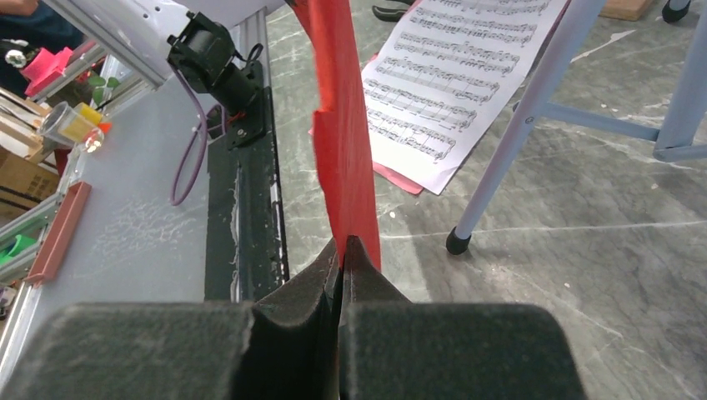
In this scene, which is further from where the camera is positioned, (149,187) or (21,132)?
(21,132)

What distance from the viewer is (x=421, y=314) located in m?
0.033

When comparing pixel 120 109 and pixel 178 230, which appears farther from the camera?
pixel 120 109

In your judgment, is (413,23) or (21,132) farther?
(21,132)

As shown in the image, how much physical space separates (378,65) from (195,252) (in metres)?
0.363

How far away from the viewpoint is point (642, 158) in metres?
0.303

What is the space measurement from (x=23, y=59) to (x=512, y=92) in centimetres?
156.3

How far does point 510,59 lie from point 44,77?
1.471m

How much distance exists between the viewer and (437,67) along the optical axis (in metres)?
0.458

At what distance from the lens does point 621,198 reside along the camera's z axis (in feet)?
0.969

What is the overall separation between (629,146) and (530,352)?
363 millimetres

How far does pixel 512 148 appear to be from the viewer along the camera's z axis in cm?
22.6

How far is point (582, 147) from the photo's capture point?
0.331 m

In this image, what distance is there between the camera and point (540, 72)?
188 millimetres

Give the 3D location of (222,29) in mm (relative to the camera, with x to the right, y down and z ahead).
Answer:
(-197, -241, 513)

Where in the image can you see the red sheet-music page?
(343, 142)

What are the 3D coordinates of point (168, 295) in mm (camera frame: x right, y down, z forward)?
(-254, 129, 477)

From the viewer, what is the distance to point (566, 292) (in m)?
0.281
